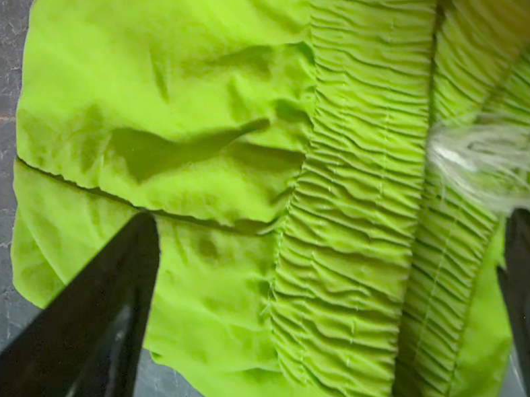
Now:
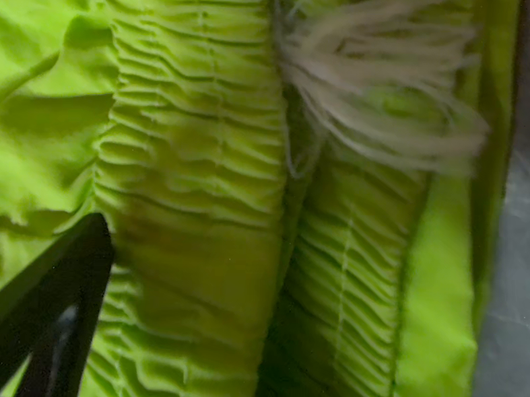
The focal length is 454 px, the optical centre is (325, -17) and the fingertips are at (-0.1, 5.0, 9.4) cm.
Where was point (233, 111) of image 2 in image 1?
[392, 174]
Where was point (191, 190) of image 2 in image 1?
[359, 217]
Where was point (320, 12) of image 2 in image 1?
[458, 126]
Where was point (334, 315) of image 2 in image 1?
[422, 313]
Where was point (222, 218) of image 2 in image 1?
[379, 237]
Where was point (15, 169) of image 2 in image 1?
[234, 188]
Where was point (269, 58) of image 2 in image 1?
[423, 146]
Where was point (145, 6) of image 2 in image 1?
[347, 104]
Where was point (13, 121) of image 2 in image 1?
[239, 157]
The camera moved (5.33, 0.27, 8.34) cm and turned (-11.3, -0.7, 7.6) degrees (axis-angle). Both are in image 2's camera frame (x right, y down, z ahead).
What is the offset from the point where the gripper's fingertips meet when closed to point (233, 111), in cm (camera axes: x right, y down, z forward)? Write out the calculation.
In image 1: (392, 174)
Lens distortion: small
Without the rotation = (392, 174) rotated by (11.3, 0.7, -7.6) degrees = (411, 66)
Shift in x = 411 − 233 = 178 px
Pixels from centre = 411 − 325 = 86 px
Depth = (focal length × move right − pixels from centre × move ahead) / shift = (454 × 5.33 − 86 × 8.34) / 178 = (2419.82 − 717.24) / 178 = 1702.58 / 178 = 9.6 cm
Right of the camera ≈ -1.9 cm
Down from the camera ≈ 2.5 cm
Offset = (right, down, depth) − fingertips = (-1.9, 2.5, 9.6) − (-0.1, 5.0, 9.4) = (-1.8, -2.5, 0.2) cm
If I closed now, would that point be between the fingertips? no
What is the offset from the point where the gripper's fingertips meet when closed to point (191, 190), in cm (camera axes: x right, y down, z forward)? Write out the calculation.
In image 1: (359, 217)
Lens distortion: small
Without the rotation = (359, 217) rotated by (11.3, 0.7, -7.6) degrees = (385, 107)
Shift in x = 385 − 191 = 194 px
Pixels from centre = 385 − 325 = 60 px
Depth = (focal length × move right − pixels from centre × move ahead) / shift = (454 × 5.33 − 60 × 8.34) / 194 = (2419.82 − 500.4) / 194 = 1919.42 / 194 = 9.9 cm
Right of the camera ≈ -2.9 cm
Down from the camera ≈ 4.2 cm
Offset = (right, down, depth) − fingertips = (-2.9, 4.2, 9.9) − (-0.1, 5.0, 9.4) = (-2.8, -0.8, 0.5) cm
If I closed now, would that point be between the fingertips? maybe
